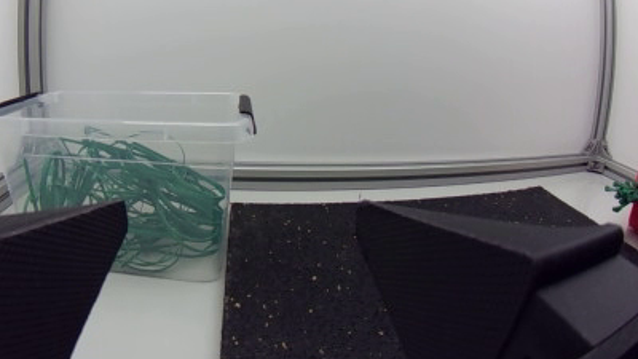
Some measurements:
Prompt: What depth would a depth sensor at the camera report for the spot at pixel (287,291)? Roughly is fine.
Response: 35 cm

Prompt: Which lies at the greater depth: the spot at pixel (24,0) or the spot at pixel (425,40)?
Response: the spot at pixel (425,40)

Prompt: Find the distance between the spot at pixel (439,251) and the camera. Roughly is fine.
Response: 7 cm

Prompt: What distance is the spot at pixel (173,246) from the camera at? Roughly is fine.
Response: 33 cm

